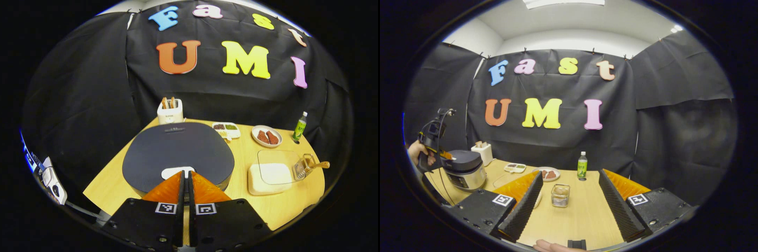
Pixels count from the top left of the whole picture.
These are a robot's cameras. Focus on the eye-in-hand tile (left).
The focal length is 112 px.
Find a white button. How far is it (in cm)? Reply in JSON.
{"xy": [169, 173], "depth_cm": 15.1}
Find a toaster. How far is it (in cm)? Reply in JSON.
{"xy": [170, 112], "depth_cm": 50.3}
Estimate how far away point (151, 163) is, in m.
0.169
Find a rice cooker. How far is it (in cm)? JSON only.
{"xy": [178, 150], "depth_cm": 19.9}
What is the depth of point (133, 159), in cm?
17.0
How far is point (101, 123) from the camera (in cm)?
60.9
